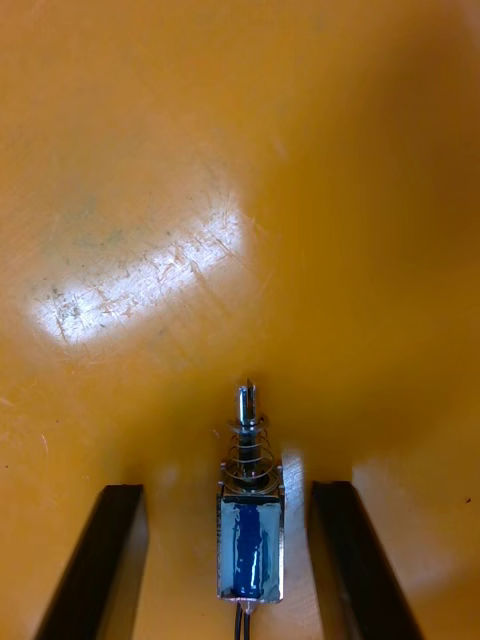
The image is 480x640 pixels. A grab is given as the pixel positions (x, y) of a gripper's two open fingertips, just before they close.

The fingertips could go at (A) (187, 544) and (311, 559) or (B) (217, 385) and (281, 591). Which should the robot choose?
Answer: A

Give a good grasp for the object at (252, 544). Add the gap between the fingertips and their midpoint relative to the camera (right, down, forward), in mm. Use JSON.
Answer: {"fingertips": [[175, 495], [328, 501]], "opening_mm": 38, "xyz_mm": [5, 47, 98]}

